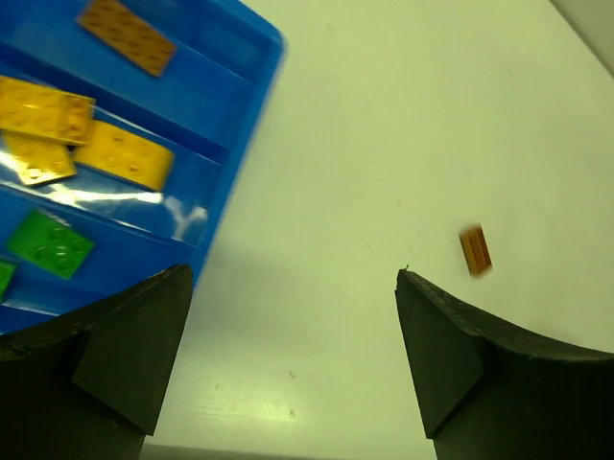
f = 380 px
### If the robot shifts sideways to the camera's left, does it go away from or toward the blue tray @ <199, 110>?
toward

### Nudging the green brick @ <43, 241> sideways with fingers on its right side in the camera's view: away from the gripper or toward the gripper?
away from the gripper

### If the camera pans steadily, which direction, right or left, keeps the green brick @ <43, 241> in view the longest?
left

